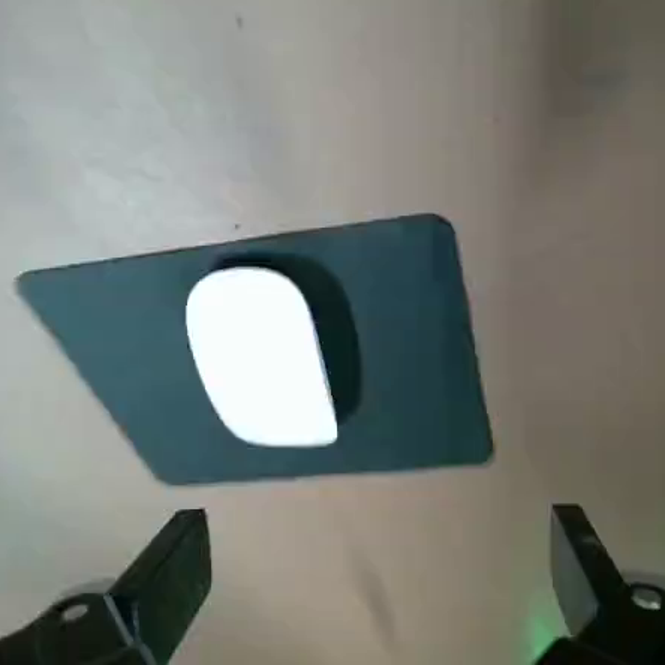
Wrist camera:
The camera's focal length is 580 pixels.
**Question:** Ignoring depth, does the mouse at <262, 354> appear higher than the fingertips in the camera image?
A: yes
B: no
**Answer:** A

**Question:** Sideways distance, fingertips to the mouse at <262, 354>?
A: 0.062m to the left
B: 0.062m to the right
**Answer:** A

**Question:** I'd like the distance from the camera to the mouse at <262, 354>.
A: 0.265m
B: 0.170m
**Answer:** A

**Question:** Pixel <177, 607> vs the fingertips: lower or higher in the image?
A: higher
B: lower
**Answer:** B

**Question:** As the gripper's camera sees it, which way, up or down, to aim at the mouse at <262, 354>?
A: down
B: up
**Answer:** B

